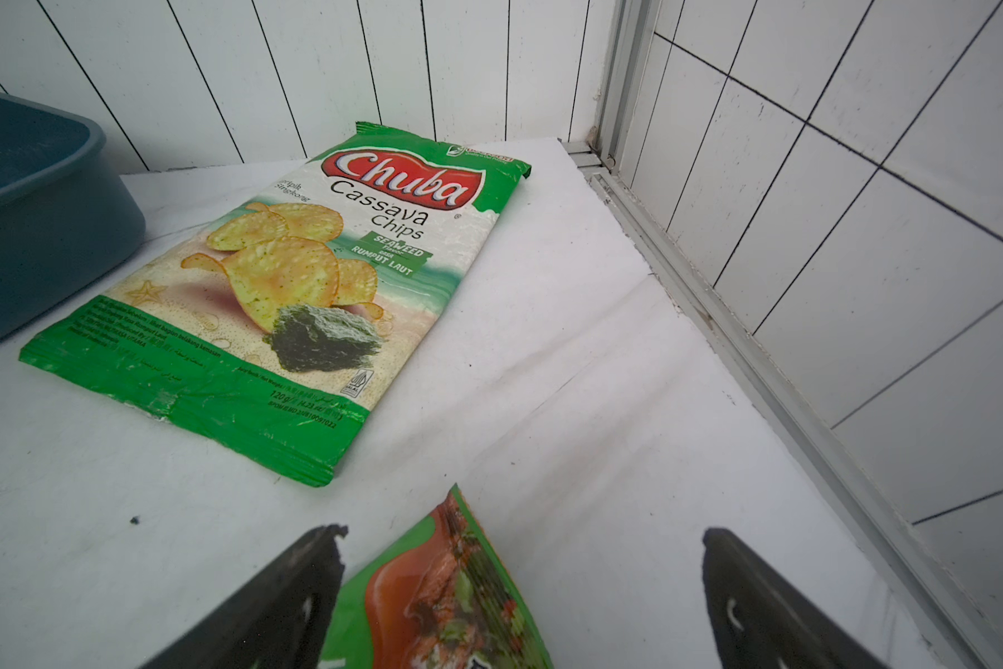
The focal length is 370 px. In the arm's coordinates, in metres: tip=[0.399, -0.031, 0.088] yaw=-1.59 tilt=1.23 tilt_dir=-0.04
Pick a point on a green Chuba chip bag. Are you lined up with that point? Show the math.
Green Chuba chip bag: pixel (290, 290)
Going straight down, the gripper lands at: (519, 596)
Error right in the picture ≈ -0.138 m
Error up in the picture ≈ 0.141 m
Picture right, in the arm's axes = (cos(yaw), sin(yaw)) = (cos(-1.59), sin(-1.59)) = (-0.019, -1.000)
Picture up, in the arm's axes = (-sin(yaw), cos(yaw)) = (1.000, -0.019)
Move = error right · picture right + error up · picture up = -0.138 · (-0.019, -1.000) + 0.141 · (1.000, -0.019) = (0.144, 0.135) m
Goal = tip + move = (0.399, -0.031) + (0.144, 0.135) = (0.543, 0.104) m
Length of the move = √(0.144² + 0.135²) = 0.197 m
Lined up (within 0.02 m)? 0.197 ≥ 0.02, so no
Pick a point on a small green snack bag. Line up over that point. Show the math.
Small green snack bag: pixel (439, 597)
Going straight down, the gripper lands at: (519, 596)
Error right in the picture ≈ -0.027 m
Error up in the picture ≈ -0.002 m
Picture right, in the arm's axes = (cos(yaw), sin(yaw)) = (cos(-1.59), sin(-1.59)) = (-0.019, -1.000)
Picture up, in the arm's axes = (-sin(yaw), cos(yaw)) = (1.000, -0.019)
Move = error right · picture right + error up · picture up = -0.027 · (-0.019, -1.000) + (-0.002) · (1.000, -0.019) = (-0.001, 0.027) m
Goal = tip + move = (0.399, -0.031) + (-0.001, 0.027) = (0.398, -0.004) m
Length of the move = √((-0.001)² + 0.027²) = 0.027 m
Lined up to begin with (within 0.02 m)? 0.027 ≥ 0.02, so no
